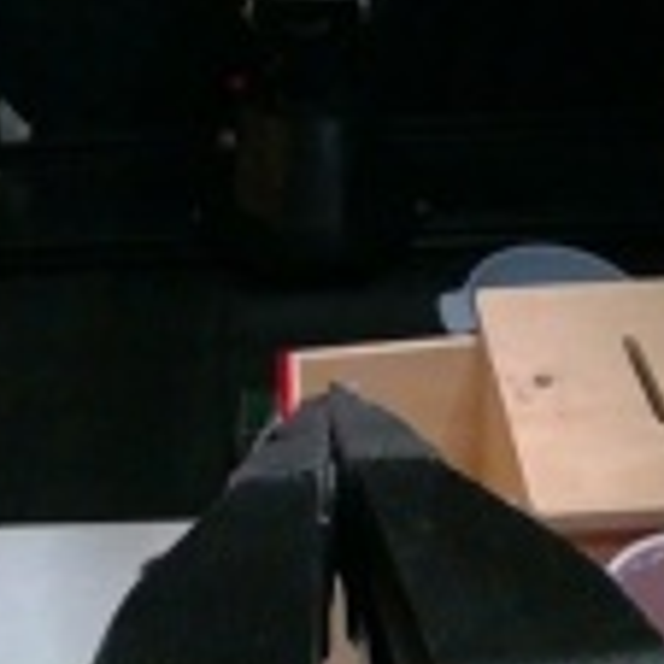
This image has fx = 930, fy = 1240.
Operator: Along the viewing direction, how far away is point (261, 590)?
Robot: Approximately 8.8 centimeters
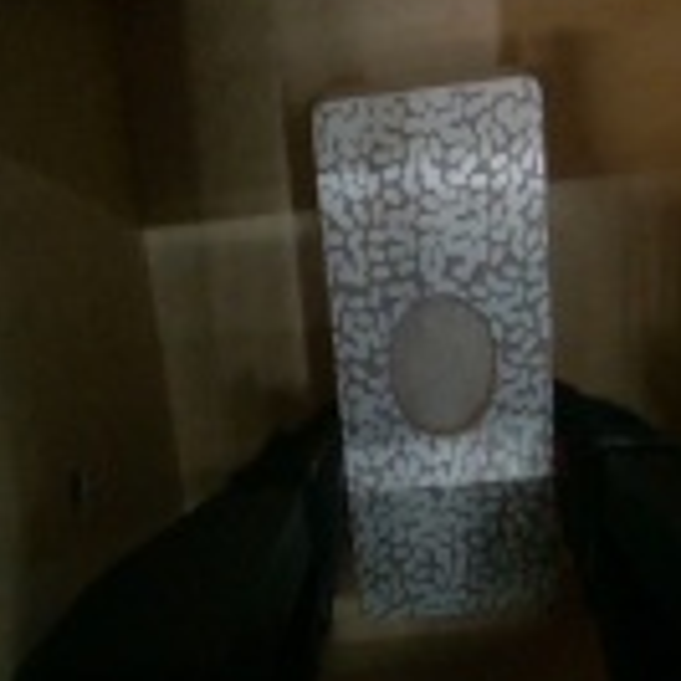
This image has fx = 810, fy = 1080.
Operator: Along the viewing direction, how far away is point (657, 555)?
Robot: Approximately 9.6 centimeters
